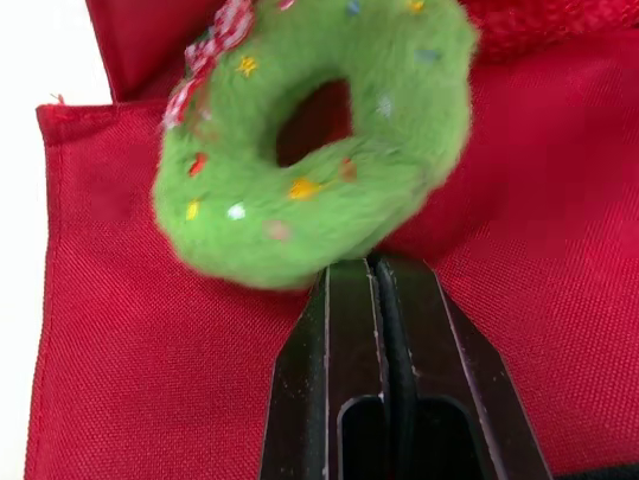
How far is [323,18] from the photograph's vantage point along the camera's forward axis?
0.305 ft

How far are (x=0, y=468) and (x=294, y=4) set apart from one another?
0.105 metres

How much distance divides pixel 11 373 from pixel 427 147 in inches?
3.64

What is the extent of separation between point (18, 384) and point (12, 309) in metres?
0.018

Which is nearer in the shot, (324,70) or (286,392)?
(286,392)

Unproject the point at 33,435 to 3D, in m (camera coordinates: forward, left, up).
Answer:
(0.087, 0.054, -0.037)

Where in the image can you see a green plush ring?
(296, 209)

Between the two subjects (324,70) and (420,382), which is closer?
(420,382)

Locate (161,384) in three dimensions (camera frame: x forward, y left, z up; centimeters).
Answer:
(9.3, 3.2, -2.9)

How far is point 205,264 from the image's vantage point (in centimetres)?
8.9

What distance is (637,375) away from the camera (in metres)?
0.082

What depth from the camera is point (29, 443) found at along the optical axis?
86mm

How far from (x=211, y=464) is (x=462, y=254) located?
0.208ft

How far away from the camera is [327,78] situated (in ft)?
0.328

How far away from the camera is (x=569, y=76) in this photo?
4.78 inches

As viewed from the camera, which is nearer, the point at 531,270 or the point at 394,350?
the point at 394,350

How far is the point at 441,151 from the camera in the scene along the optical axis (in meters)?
0.086

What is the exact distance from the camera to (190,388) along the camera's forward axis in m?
0.092
